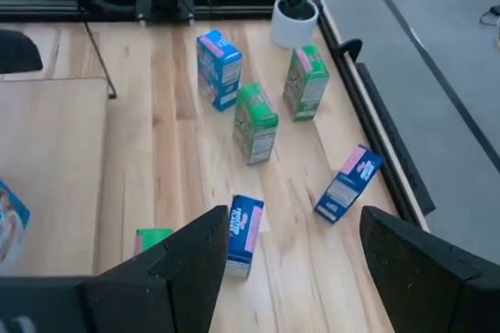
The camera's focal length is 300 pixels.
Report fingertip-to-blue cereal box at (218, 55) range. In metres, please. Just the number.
0.437
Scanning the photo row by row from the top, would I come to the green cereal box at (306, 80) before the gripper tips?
yes
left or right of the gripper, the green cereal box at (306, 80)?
right
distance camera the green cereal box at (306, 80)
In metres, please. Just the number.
0.501
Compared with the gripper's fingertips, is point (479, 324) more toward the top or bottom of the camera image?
bottom
